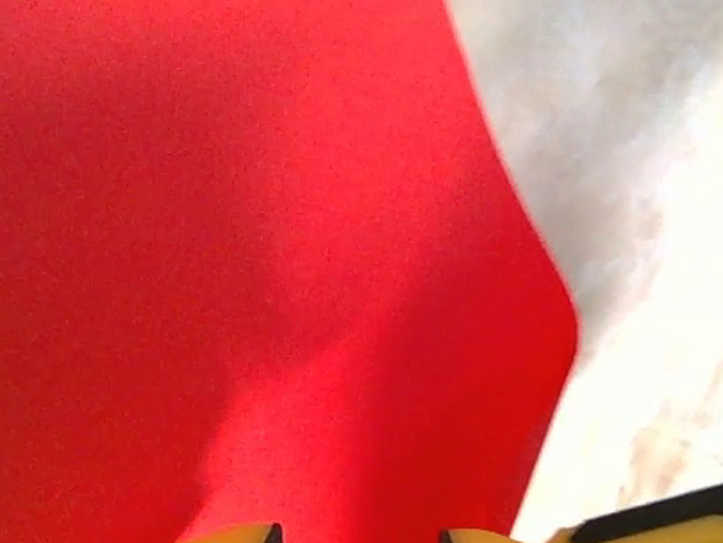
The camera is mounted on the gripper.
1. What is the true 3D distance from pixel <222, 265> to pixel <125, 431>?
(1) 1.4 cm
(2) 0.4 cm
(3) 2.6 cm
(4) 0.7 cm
3
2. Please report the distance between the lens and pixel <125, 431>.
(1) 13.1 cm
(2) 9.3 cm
2
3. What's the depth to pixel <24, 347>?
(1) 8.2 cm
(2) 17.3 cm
1
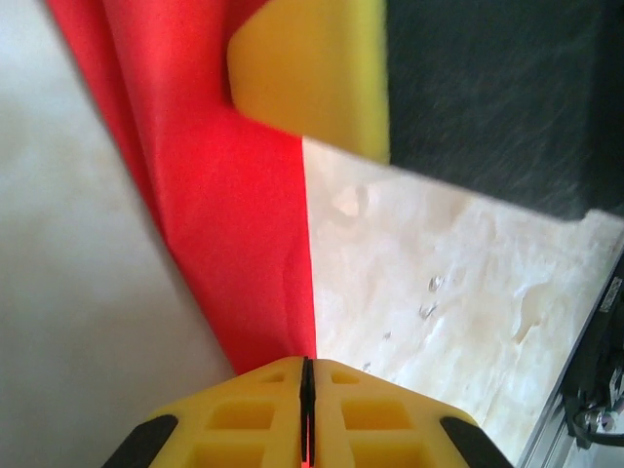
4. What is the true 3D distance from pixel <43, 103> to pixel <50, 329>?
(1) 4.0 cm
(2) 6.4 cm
1
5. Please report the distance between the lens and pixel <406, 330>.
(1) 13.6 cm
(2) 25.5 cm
1
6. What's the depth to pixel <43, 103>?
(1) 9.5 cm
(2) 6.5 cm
2
